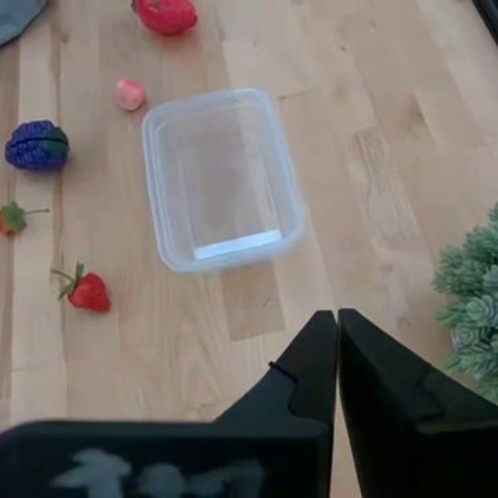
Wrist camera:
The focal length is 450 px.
* **the red toy strawberry at 83,291 left/right of gripper:** left
* **tool tip to the red toy strawberry at 83,291 along axis (centimeters):** 24.2
